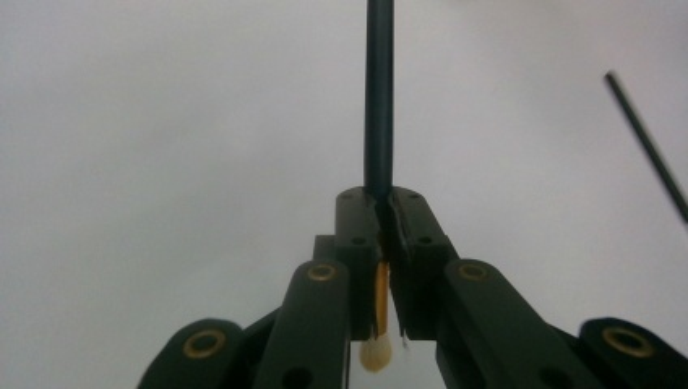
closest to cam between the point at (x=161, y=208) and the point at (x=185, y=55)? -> Looks like the point at (x=161, y=208).
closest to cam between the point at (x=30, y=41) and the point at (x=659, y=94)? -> Looks like the point at (x=30, y=41).
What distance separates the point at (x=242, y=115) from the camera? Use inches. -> Somewhere near 7.0 in.
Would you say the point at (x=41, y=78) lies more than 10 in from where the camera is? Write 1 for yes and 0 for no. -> 0
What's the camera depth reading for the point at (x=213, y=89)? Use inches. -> The depth is 7.0 in.
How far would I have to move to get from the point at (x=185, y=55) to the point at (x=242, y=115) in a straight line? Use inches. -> Somewhere around 1.7 in.
